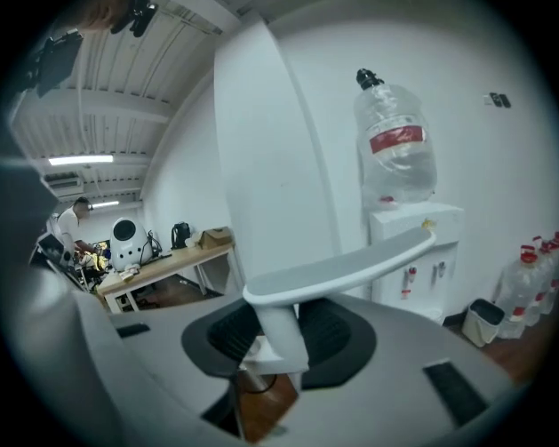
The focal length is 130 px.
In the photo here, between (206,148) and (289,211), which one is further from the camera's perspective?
(206,148)

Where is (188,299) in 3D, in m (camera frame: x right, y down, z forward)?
(-1.281, 1.095, 1.548)

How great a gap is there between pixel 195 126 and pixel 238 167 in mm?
1324

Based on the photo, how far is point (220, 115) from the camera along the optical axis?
66.7cm

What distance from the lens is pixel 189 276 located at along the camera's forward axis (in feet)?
6.469

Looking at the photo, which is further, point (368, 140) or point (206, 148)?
point (206, 148)

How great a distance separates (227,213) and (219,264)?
2.017ft

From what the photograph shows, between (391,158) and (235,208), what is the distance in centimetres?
73.4

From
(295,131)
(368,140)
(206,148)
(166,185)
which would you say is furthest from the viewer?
(166,185)

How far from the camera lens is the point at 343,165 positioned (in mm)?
622

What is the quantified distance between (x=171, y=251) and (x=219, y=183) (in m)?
1.034

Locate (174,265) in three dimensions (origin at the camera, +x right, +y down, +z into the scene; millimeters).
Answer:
(-671, 274, 714)

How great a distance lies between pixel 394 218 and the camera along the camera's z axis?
33.5cm

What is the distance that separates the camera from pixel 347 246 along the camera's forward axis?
688 millimetres

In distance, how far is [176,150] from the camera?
155.8cm

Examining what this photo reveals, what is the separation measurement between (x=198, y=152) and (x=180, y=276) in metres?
2.372

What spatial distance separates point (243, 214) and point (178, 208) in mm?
1687

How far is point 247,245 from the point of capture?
71.5 centimetres

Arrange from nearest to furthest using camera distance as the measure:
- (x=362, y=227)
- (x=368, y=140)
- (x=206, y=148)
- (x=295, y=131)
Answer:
(x=368, y=140)
(x=295, y=131)
(x=362, y=227)
(x=206, y=148)

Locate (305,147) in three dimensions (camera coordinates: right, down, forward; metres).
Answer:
(0.101, -0.295, 0.473)

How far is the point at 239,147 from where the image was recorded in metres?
0.630

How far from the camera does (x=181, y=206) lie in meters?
1.639

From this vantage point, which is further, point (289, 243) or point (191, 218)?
point (191, 218)
